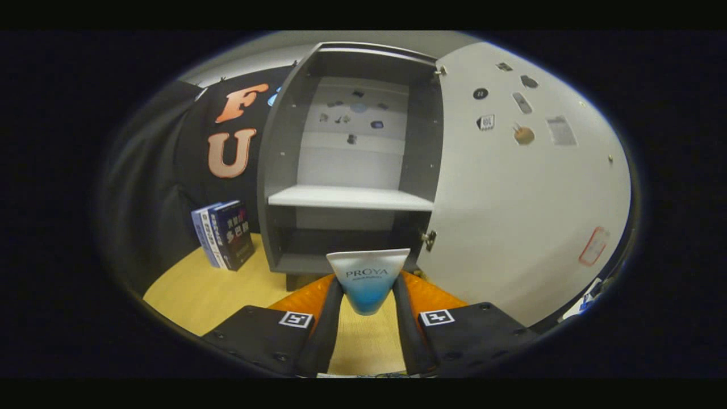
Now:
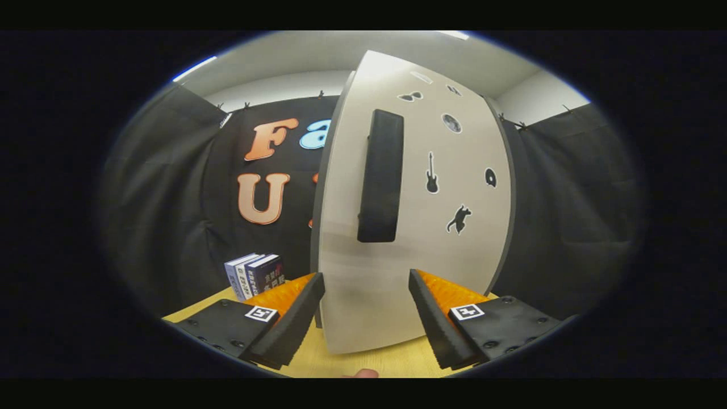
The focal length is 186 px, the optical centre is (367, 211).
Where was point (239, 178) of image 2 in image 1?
[210, 139]
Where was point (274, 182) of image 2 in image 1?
[241, 137]
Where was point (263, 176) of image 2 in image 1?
[232, 133]
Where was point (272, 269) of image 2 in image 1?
[234, 214]
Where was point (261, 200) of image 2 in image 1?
[229, 155]
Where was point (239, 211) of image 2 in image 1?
[209, 168]
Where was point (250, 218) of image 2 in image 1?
[218, 173]
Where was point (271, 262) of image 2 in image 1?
[233, 207]
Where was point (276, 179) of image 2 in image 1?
[244, 134]
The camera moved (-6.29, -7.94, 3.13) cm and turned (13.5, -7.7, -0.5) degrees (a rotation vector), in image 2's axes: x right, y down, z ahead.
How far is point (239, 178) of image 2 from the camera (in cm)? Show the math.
In image 1: (210, 139)
Lens distortion: too large to triangulate
Depth by eye ≈ 85.4 cm
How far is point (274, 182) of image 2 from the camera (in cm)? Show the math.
In image 1: (241, 137)
Lens distortion: too large to triangulate
Depth by eye ≈ 86.0 cm
